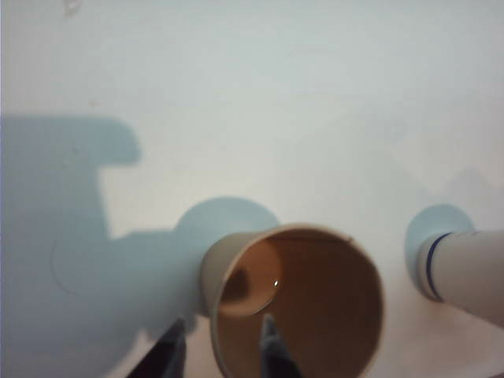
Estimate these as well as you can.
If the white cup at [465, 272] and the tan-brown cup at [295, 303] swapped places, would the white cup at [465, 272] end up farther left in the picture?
yes

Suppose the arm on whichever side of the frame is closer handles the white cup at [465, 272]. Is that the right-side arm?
yes

